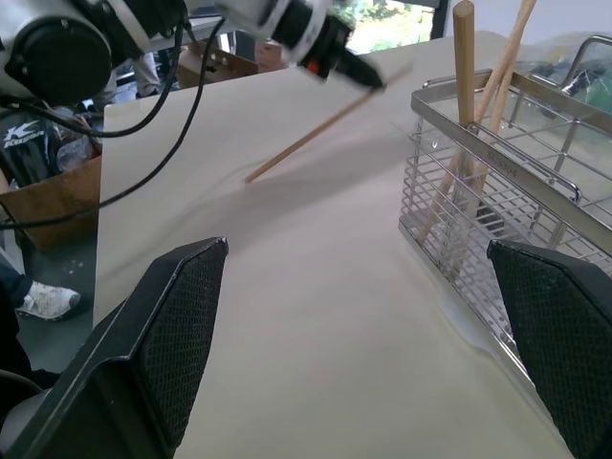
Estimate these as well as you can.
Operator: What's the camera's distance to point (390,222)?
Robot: around 377 millimeters
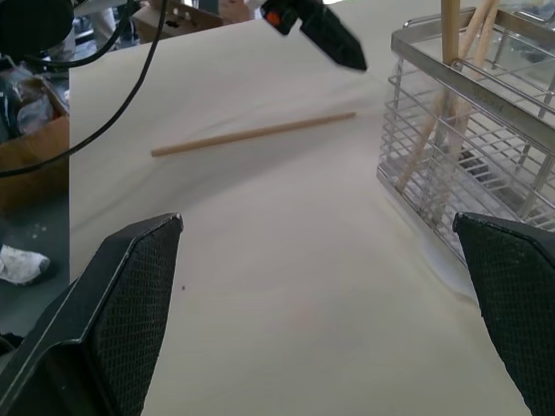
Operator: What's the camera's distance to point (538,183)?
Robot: around 191 millimeters
